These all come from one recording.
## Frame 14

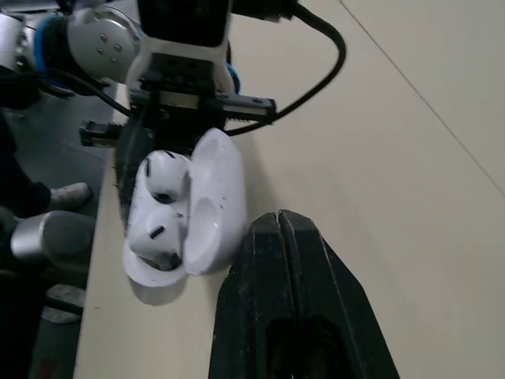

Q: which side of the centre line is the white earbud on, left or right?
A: Left
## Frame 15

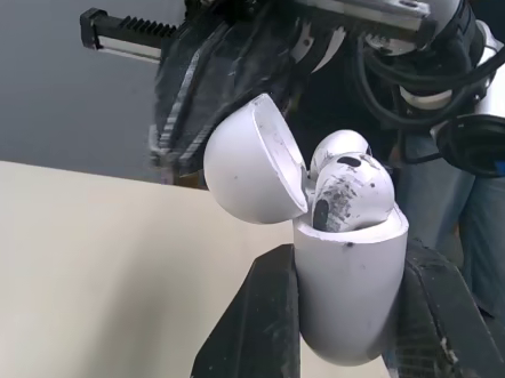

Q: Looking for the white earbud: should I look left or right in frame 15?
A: Right
